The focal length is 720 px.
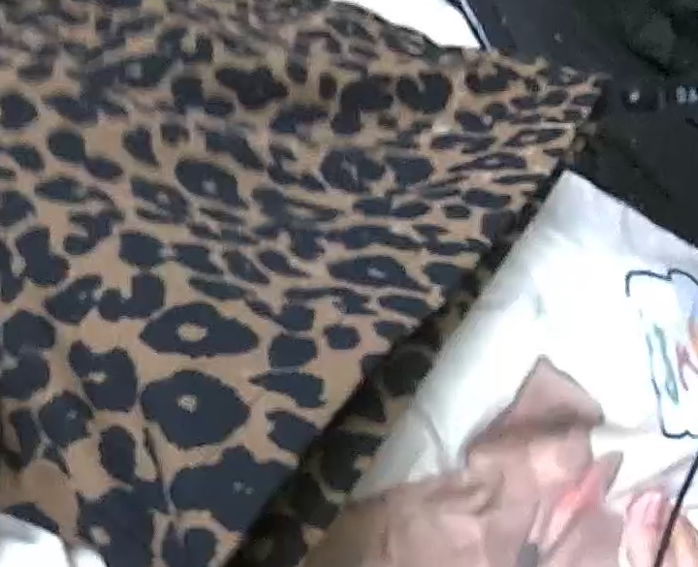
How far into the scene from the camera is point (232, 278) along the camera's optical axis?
20.9 centimetres

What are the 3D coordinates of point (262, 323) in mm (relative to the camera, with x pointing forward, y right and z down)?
(198, -24, 11)

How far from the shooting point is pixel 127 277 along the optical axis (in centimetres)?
19.2

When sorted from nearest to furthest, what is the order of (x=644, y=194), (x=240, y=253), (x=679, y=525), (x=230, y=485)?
(x=230, y=485), (x=240, y=253), (x=679, y=525), (x=644, y=194)

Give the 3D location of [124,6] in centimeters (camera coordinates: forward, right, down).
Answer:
(28.3, -8.8, -12.1)

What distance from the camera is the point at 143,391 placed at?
172 mm

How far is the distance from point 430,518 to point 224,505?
0.323ft

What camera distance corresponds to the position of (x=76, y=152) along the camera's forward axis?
221 millimetres

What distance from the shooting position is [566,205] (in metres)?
0.37

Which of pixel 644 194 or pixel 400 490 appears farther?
pixel 644 194

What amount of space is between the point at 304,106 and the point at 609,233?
0.631 feet

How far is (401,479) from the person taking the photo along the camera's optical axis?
23.1cm

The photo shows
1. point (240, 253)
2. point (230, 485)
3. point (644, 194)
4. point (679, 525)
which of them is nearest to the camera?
point (230, 485)

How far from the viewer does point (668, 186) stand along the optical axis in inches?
17.96

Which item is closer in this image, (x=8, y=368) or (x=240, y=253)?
(x=8, y=368)

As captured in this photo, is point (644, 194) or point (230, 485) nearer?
point (230, 485)

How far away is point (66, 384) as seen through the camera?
0.17 metres

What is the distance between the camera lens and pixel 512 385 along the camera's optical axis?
0.28 m

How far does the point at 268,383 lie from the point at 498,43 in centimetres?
34.0

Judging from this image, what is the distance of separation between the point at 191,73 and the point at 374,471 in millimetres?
161

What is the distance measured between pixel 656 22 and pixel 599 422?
425 mm

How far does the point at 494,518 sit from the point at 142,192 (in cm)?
16.4

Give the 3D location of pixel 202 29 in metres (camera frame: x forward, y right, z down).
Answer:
(0.278, -0.054, -0.104)
